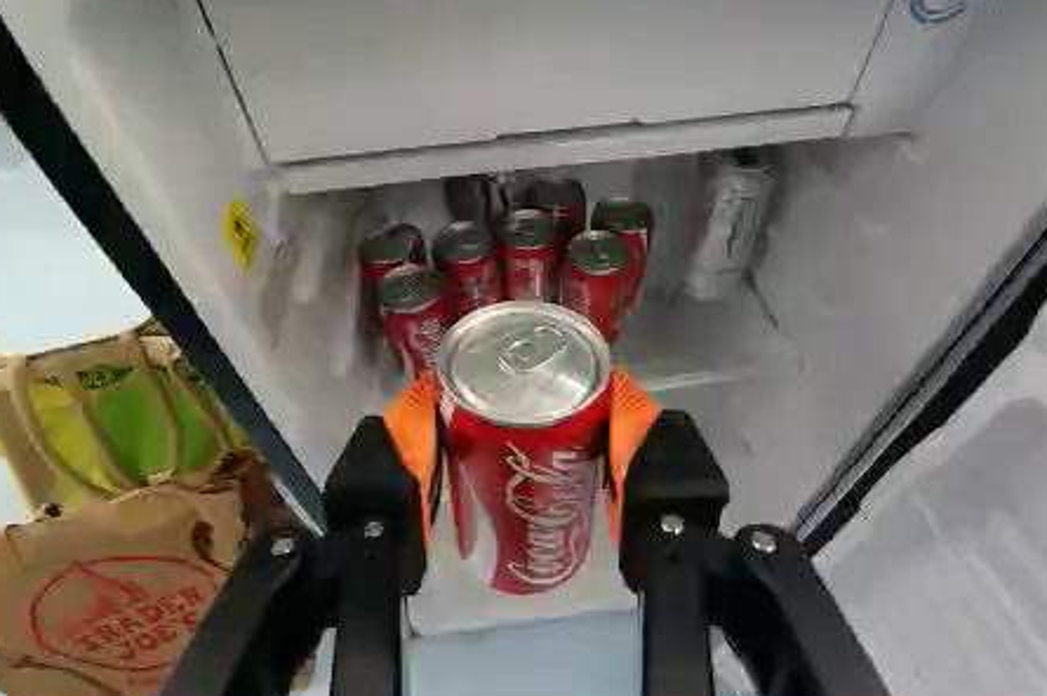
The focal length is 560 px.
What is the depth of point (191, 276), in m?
0.253
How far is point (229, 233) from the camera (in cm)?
27.7
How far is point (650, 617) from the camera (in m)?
0.107
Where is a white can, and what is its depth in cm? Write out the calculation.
Position in the image: (739, 177)
Edges: (696, 220), (761, 230)
Size in pixels = √((761 - 696)² + (230 - 220)²) = 66 px
Physical size ≈ 5.7 cm
Depth = focal length · physical size / size in pixels = 560 · 5.7 / 66 = 48.4 cm
